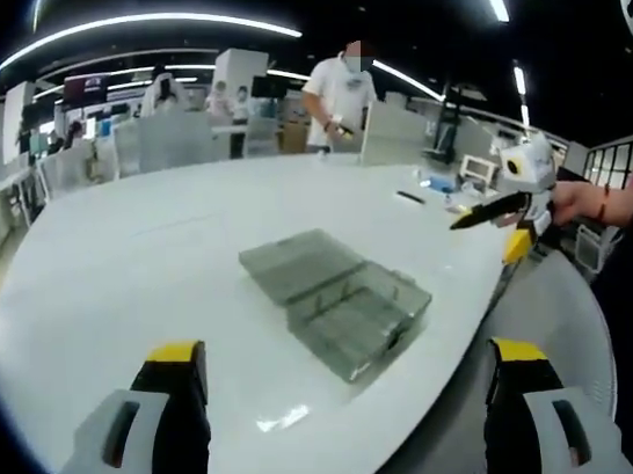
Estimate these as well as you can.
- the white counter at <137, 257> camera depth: 38.0 centimetres
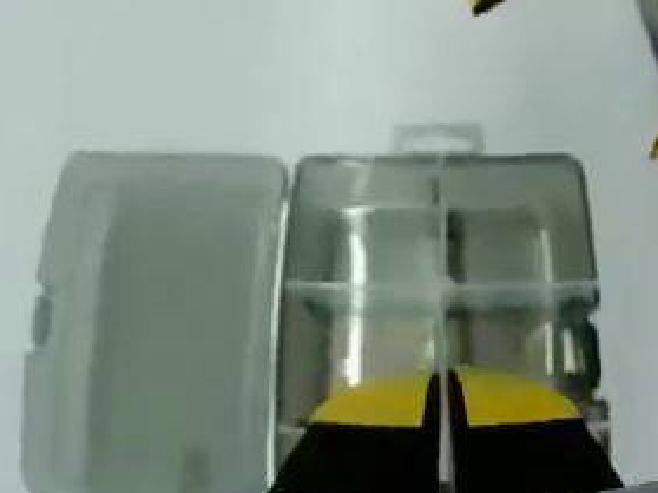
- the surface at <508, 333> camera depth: 20.8 centimetres
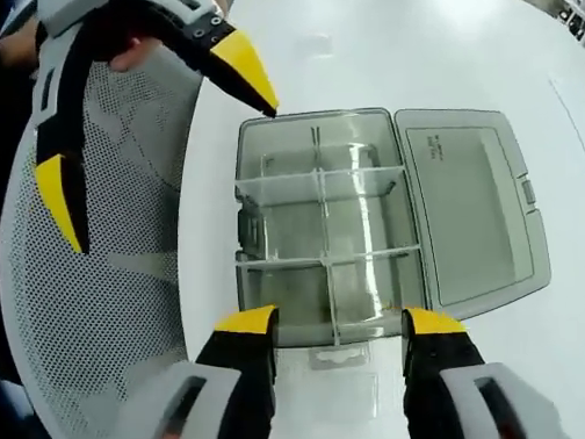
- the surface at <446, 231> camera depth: 14.6 centimetres
